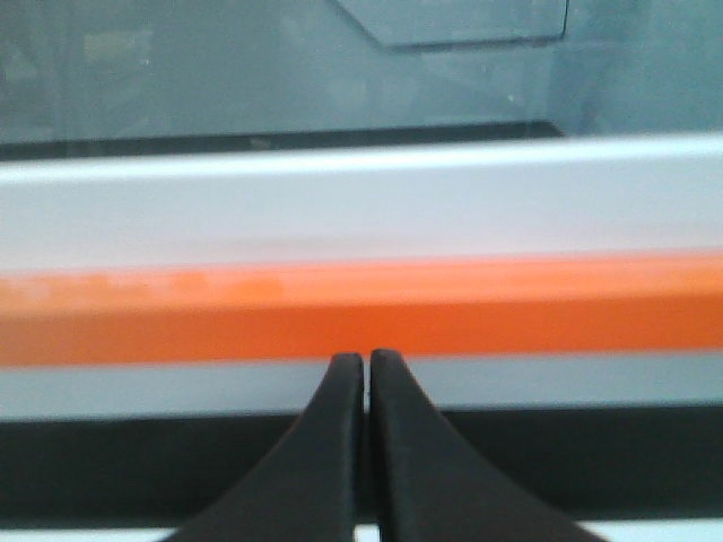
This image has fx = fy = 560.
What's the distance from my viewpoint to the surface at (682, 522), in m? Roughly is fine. 0.22 metres
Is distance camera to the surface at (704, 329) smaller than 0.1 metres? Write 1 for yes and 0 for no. 0
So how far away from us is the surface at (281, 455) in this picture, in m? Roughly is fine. 0.08 metres
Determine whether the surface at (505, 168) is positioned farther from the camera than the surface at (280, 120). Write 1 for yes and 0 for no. 0
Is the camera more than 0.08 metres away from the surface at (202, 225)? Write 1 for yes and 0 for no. 1
